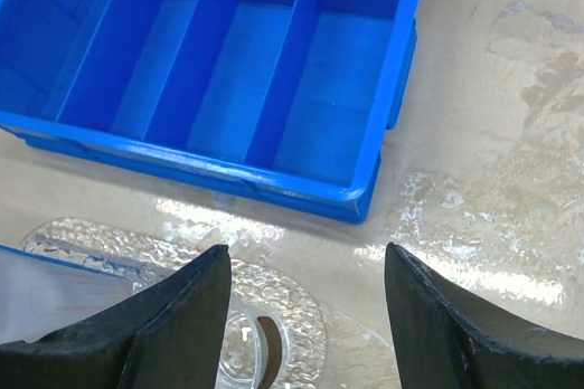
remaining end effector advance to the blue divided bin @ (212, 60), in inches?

10.5 in

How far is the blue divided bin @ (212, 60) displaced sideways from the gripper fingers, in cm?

Left by 8.7 cm

